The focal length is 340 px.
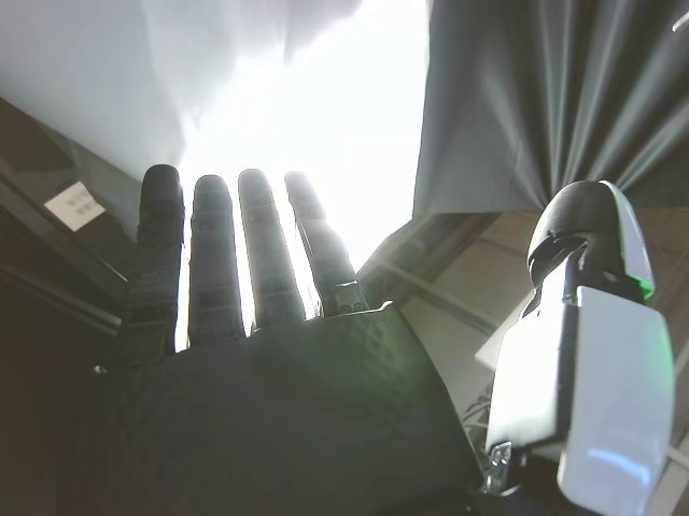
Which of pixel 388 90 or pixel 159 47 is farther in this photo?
pixel 388 90

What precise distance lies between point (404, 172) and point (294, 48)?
23.96 inches

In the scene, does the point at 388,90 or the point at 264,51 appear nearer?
the point at 264,51

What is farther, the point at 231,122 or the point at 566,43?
the point at 566,43

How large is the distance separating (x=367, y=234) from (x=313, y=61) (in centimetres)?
61.1

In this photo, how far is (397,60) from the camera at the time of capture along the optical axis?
2.269 feet

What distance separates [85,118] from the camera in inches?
13.02

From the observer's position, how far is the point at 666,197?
102.6 cm

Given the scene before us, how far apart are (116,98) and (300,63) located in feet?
0.875

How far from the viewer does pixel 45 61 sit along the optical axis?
0.279m

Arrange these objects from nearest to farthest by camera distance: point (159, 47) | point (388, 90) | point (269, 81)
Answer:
1. point (159, 47)
2. point (269, 81)
3. point (388, 90)

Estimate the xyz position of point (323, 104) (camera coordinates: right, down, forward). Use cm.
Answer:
(-4.3, -28.6, 59.4)

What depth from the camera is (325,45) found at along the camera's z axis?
0.517 meters

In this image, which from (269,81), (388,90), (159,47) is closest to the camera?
(159,47)

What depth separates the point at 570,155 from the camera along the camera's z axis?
104.3 cm

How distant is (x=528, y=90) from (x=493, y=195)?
0.360m

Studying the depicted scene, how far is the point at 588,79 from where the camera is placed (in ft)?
2.925

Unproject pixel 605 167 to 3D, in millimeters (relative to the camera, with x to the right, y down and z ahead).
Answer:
(799, -313, 1025)

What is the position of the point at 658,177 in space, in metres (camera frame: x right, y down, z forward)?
(0.943, -0.273, 0.992)

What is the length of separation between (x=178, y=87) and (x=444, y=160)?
98.7 centimetres

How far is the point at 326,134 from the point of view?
25.34 inches

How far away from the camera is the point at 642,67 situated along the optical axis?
82.0 centimetres

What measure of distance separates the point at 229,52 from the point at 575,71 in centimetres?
94.4
